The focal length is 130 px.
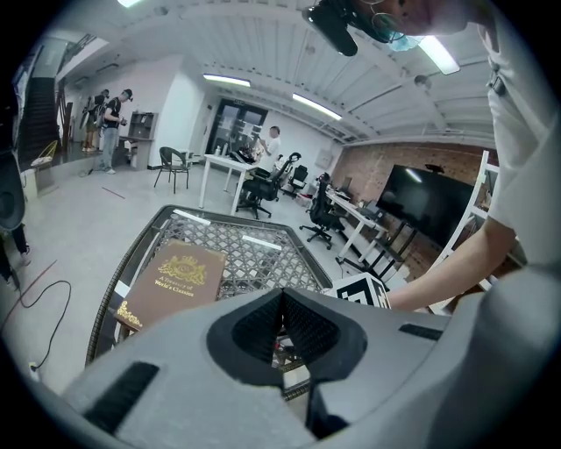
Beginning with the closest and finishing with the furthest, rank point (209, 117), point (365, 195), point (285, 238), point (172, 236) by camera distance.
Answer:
point (172, 236), point (285, 238), point (365, 195), point (209, 117)

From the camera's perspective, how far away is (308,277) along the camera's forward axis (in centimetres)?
44.4

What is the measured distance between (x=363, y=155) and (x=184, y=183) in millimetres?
4512

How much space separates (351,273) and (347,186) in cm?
208.7

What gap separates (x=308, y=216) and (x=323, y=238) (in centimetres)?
108.5

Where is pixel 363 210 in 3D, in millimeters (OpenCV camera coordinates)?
(1493, -237, 2146)

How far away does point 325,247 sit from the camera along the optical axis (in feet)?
7.284

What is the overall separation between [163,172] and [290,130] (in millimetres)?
4115

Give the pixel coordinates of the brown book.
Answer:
(176, 281)

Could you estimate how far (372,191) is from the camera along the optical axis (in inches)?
101.15

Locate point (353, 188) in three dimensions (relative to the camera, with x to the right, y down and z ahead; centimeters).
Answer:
(197.9, -92.3, 324.2)

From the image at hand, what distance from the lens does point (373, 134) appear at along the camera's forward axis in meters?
2.760

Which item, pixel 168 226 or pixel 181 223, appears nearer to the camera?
pixel 168 226

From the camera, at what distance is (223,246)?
16.56 inches

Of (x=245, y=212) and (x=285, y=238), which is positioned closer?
(x=285, y=238)

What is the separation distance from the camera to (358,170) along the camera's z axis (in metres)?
3.245

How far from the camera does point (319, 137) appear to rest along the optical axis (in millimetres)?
4195

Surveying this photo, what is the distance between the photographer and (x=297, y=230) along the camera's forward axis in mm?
2405
